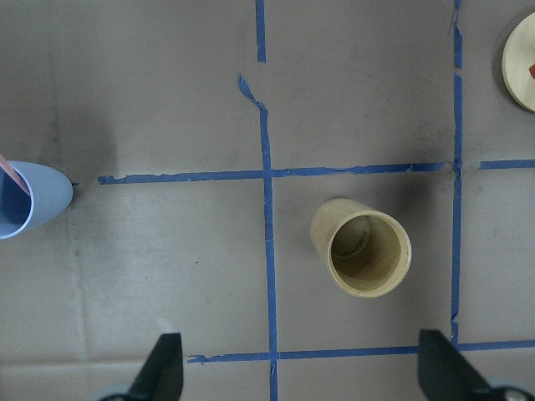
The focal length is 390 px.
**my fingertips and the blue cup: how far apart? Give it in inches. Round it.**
Looks like 14 inches.

